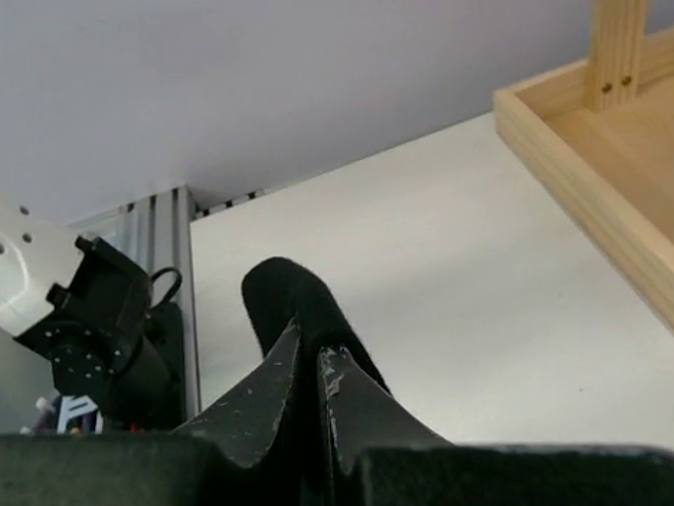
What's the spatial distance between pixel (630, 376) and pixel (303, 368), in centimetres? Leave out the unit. 34.5
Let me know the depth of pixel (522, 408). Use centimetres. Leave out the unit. 38.6
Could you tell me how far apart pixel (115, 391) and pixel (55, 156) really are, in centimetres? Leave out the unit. 36.0
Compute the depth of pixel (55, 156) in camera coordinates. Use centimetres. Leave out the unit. 64.5
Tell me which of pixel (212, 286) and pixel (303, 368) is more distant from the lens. pixel (212, 286)
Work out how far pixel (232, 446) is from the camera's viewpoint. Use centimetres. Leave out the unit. 7.1
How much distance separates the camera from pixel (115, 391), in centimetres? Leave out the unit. 40.6
